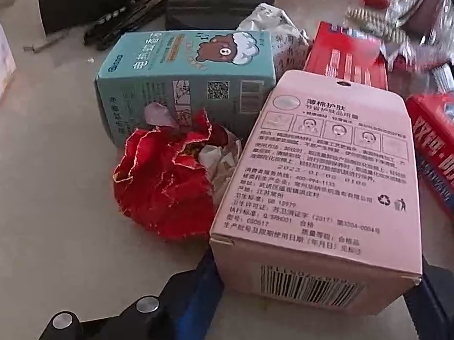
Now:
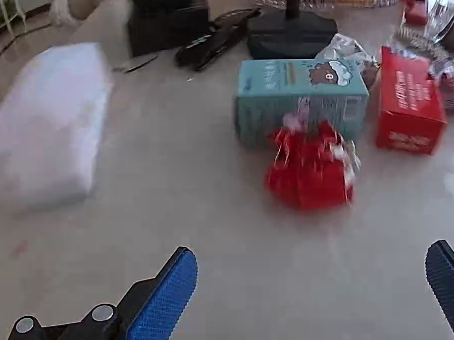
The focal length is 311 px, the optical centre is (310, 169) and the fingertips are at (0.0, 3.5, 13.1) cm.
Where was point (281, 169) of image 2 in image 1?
[123, 181]
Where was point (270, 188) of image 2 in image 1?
[118, 201]
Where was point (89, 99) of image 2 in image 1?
out of view
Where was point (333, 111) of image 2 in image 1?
[223, 101]
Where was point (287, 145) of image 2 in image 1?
[141, 147]
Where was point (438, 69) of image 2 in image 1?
[391, 51]
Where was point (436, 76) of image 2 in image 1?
[388, 59]
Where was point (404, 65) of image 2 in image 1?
[346, 44]
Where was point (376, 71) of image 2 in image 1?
[308, 51]
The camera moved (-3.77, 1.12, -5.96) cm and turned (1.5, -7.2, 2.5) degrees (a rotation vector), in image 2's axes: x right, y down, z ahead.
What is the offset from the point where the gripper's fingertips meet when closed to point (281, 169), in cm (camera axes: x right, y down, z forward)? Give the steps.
Match in image 1: (123, 181)
Lens distortion: too large to triangulate
Depth: about 17.9 cm
Right of the camera = (x - centre x) * depth / focal length = (281 - 310) * 17.9 / 311 = -1.7 cm
Down from the camera = (y - centre y) * depth / focal length = (169 - 169) * 17.9 / 311 = 0.0 cm
From the fingertips = (right, down, depth) - fingertips = (-1.7, 0.0, 17.9) - (0.0, 3.5, 13.1) = (-1.7, -3.5, 4.8) cm
Between the fingers? no
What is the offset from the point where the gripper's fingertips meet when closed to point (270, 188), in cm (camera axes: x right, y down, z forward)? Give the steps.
Match in image 1: (118, 201)
Lens distortion: too large to triangulate
Depth: about 18.0 cm
Right of the camera = (x - centre x) * depth / focal length = (270 - 310) * 18.0 / 311 = -2.3 cm
Down from the camera = (y - centre y) * depth / focal length = (188 - 169) * 18.0 / 311 = 1.1 cm
From the fingertips = (right, down, depth) - fingertips = (-2.3, 1.1, 18.0) - (0.0, 3.5, 13.1) = (-2.3, -2.4, 4.9) cm
Between the fingers? no
